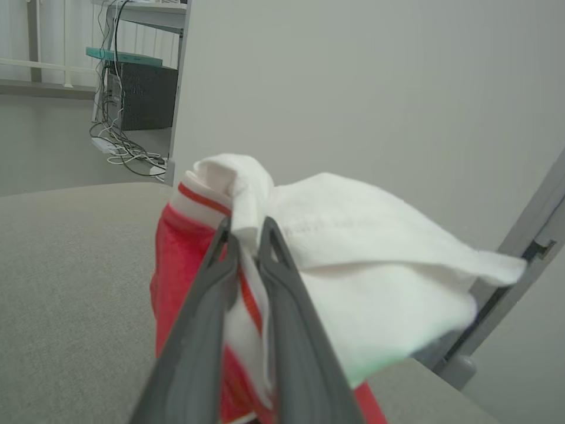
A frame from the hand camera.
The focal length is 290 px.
**Question:** Check if pixel [128, 196] is closer to camera than pixel [223, 30]. (yes/no)
**Answer:** Yes

**Question:** What's the straight distance from pixel [128, 196] over to pixel [223, 30]?
**Answer:** Approx. 0.576 m

**Question:** From where this photo was taken, how far away is pixel [392, 52]?
**Answer:** Approx. 0.544 m

**Question:** Between pixel [319, 146] and pixel [175, 76], how far is it?
**Answer:** Approx. 1.862 m

